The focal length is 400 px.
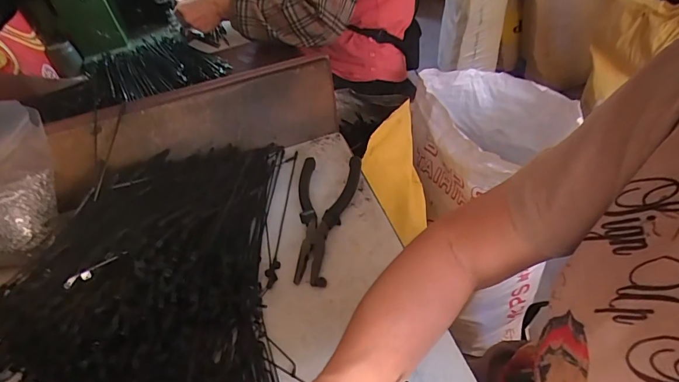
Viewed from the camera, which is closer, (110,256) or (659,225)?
(659,225)

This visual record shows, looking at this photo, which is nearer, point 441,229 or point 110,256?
point 441,229

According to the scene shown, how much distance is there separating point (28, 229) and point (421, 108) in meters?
0.712

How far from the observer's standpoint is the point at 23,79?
72.3 cm

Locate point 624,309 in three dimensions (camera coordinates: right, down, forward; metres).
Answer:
(0.151, 0.062, 0.212)

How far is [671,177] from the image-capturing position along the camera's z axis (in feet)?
0.663

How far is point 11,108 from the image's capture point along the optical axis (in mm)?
430

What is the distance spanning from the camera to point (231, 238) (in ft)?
1.414

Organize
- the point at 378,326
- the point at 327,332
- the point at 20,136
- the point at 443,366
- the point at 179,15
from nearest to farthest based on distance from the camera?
the point at 378,326, the point at 443,366, the point at 327,332, the point at 20,136, the point at 179,15

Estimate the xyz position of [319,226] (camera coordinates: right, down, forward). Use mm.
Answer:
(-22, 40, 444)

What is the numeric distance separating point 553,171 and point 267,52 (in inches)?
26.81

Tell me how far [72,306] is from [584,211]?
16.16 inches

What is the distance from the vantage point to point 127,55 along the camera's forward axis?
2.481 ft

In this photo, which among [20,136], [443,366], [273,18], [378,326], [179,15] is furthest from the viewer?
[179,15]

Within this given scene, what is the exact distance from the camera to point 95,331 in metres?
0.352

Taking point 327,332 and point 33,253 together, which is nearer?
point 327,332

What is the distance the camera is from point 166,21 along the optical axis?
3.009ft

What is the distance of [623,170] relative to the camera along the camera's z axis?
222 mm

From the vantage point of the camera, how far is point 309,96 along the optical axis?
0.543m

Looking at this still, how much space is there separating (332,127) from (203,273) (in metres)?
0.281

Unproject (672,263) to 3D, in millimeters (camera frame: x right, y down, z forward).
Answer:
(161, 35, 194)

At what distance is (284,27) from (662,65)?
2.146 ft

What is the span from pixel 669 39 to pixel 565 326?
129.4 centimetres
